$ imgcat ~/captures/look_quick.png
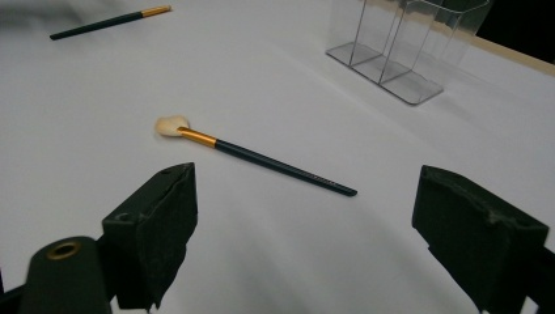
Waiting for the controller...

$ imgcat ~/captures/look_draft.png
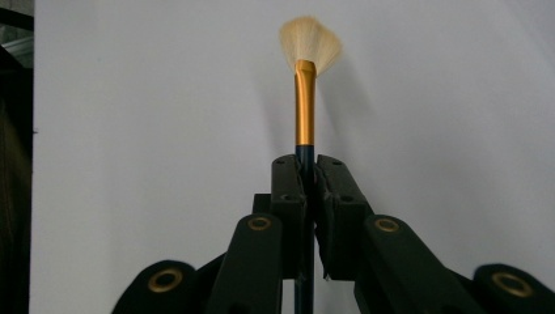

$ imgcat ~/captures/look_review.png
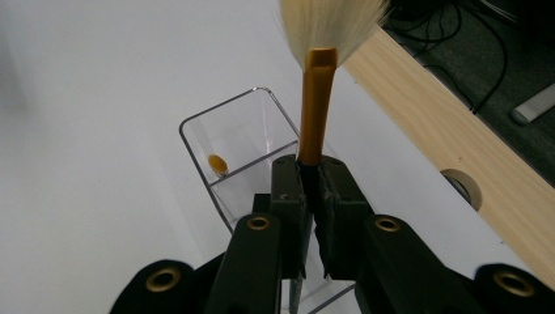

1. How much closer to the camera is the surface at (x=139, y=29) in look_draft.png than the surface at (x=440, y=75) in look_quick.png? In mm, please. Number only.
73
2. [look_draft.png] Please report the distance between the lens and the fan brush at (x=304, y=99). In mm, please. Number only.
91
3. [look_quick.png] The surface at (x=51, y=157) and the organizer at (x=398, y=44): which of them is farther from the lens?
organizer at (x=398, y=44)
